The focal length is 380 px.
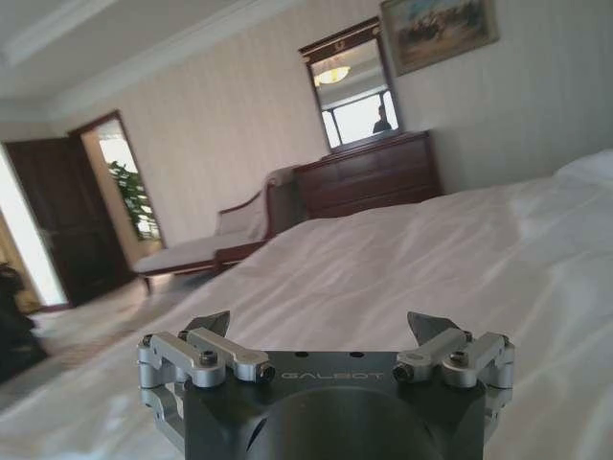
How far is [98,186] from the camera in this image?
487.2 cm

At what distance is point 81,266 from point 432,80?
4.355 metres

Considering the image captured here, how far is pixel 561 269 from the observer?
58.8cm

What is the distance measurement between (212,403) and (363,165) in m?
3.054

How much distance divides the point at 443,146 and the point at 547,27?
1.102 meters

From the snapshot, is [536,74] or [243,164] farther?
[243,164]

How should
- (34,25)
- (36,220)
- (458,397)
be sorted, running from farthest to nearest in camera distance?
1. (36,220)
2. (34,25)
3. (458,397)

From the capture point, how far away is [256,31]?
3.561 meters

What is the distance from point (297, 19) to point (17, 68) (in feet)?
9.231

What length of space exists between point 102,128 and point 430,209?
4.465 m

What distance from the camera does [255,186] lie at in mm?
3989

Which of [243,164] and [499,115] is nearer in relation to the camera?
[499,115]

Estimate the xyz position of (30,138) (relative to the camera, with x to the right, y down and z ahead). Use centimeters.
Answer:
(-321.6, -112.6, 438.8)

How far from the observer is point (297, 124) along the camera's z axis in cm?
366.4

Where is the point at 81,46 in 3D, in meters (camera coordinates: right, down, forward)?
(-2.112, -1.795, 3.556)

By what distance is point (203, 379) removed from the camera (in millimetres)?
117

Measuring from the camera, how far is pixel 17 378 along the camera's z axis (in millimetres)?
2695

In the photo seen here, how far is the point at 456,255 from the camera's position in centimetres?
78.7

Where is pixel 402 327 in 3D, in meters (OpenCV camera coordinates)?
(0.150, 0.140, 0.559)

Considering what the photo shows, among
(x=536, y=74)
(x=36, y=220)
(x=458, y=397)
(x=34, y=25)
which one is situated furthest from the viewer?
(x=36, y=220)

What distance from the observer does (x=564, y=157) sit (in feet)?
9.728

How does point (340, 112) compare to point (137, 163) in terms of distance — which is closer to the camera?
point (340, 112)

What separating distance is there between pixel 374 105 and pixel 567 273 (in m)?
3.036
